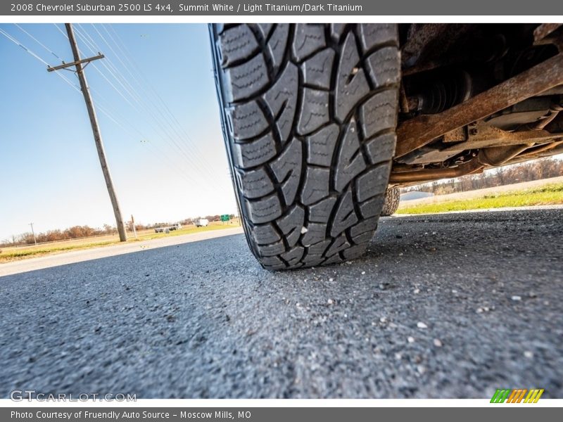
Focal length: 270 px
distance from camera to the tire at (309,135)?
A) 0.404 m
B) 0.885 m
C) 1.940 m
A
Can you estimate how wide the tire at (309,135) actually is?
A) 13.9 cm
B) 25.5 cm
B
